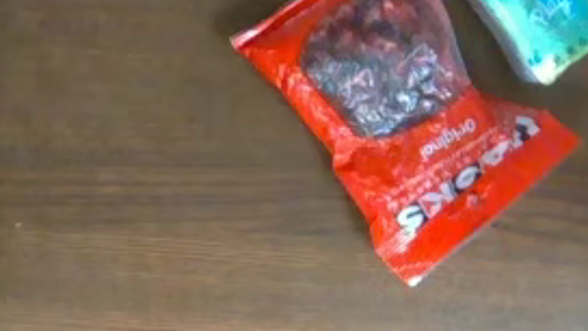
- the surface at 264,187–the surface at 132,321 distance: 0.109 meters
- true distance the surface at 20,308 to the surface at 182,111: 0.148 meters
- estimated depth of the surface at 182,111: 0.401 meters
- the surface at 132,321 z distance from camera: 0.394 meters
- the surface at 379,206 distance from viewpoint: 0.388 meters
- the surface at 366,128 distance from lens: 0.385 meters
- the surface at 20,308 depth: 0.385 meters
